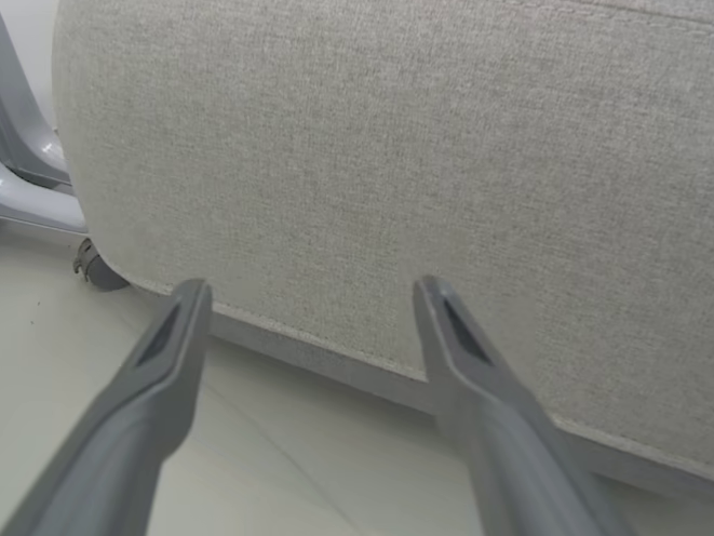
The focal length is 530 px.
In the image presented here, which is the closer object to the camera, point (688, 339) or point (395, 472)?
point (688, 339)

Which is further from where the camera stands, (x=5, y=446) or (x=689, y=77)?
(x=5, y=446)

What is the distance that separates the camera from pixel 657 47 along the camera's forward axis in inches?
7.88

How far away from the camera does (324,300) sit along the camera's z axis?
320 mm

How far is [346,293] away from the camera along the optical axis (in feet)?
1.013

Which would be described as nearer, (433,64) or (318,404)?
(433,64)

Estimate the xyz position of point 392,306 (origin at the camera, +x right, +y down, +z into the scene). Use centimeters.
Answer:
(2.0, 2.1, 30.1)

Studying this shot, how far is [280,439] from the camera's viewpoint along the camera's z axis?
43.4 centimetres

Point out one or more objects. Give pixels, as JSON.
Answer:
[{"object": "small caster", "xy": [95, 266]}]

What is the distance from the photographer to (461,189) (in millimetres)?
242

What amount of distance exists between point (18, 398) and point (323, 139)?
384mm

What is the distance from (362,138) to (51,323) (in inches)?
16.46

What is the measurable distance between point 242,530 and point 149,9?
1.134 feet

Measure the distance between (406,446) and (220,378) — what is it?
6.77 inches

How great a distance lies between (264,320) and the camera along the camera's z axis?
0.357m

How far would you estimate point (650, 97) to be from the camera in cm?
20.3

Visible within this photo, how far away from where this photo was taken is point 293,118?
253mm

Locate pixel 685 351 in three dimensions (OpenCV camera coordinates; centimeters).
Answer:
(15.1, 3.8, 25.0)
